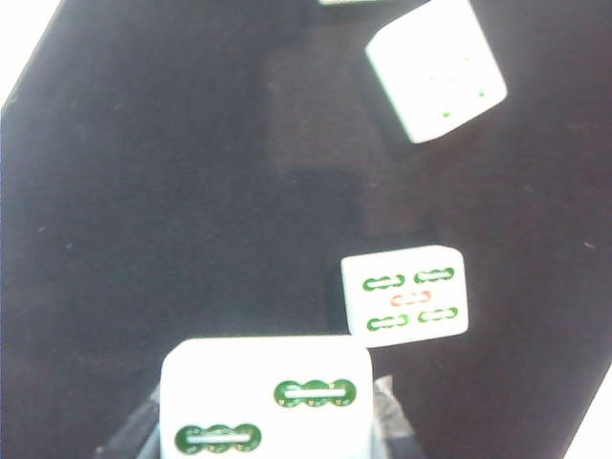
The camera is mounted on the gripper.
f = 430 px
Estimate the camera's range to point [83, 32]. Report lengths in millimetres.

Maybe 162 millimetres.

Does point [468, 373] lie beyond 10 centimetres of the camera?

yes

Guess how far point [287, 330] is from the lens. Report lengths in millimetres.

Somewhere near 182 millimetres.

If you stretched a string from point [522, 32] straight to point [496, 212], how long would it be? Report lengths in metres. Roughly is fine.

They're about 0.08 metres apart.

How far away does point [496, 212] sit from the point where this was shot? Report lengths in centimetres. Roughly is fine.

Approximately 19 centimetres.

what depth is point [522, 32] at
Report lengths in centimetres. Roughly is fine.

Approximately 19 centimetres.

